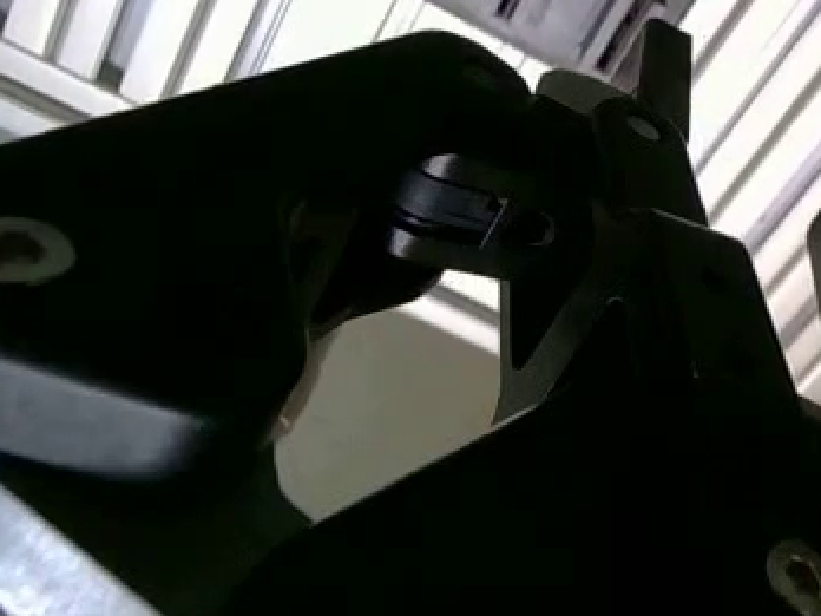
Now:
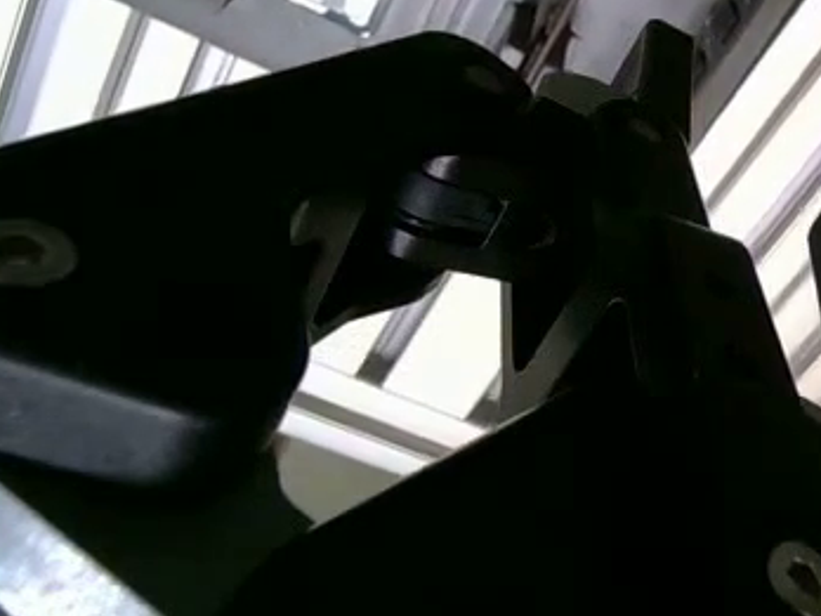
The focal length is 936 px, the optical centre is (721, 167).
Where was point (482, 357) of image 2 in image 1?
hidden
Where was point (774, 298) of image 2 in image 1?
[741, 165]
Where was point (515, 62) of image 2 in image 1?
out of view
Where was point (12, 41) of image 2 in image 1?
out of view
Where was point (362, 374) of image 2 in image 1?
hidden
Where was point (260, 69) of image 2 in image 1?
out of view
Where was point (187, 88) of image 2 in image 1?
out of view
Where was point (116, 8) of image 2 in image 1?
out of view
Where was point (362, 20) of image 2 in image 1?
out of view
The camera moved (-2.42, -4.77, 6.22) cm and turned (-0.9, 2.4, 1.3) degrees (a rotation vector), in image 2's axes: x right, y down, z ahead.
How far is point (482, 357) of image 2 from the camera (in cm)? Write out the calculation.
Match in image 1: hidden, so can't triangulate
Depth: about 30.2 cm
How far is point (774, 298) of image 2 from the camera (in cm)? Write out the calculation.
Match in image 1: (741, 165)
Lens distortion: small
Corrected for the turn = (741, 165) rotated by (0.9, -2.4, -1.3) degrees = (702, 150)
Disparity in y = 150 - 298 = -148 px
Pixels from centre = 150 - 167 = -17 px
Depth = (focal length * move down - pixels from centre * move ahead) / disparity = (936 * (-4.77) - (-17) * 6.22) / (-148) = (-4464.72 - (-105.74)) / (-148) = -4358.98 / (-148) = 29.5 cm
